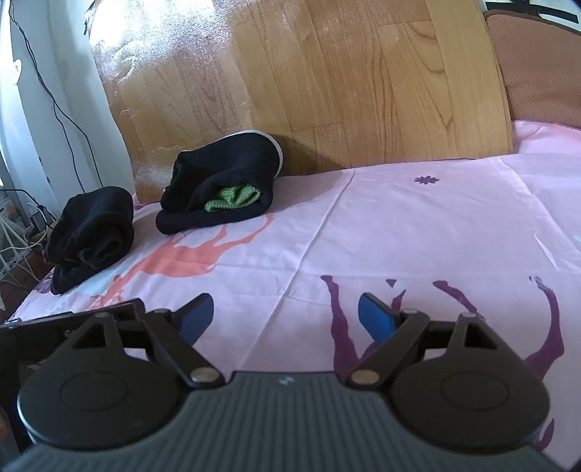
From this vantage point, how far off is the pink sheet @ 418,225?
1: 230 mm
2: 635 mm
3: 382 mm
1
what depth is the spot at pixel 445,170 at
1: 2081 mm
2: 580 mm
3: 1098 mm
4: 306 mm
4
The spot at pixel 223,345 and the spot at pixel 157,143: which is further from the camera?
1: the spot at pixel 223,345
2: the spot at pixel 157,143
2
Checking: how far is the spot at pixel 222,66 from my camera right now?
1: 202 mm
2: 390 mm
2
how far away is the spot at pixel 137,168 from the camera in this shot
1: 1907 mm
2: 324 mm
3: 585 mm
4: 1056 mm
3
Guess how far the spot at pixel 321,54 is from the lens.
1: 149 mm
2: 321 mm
3: 695 mm
2
The spot at pixel 427,106: less than 400 mm from camera?
1: Yes
2: No
1
The spot at pixel 137,168 to the pink sheet @ 418,225, how far?
1: 378 mm
2: 626 mm
2
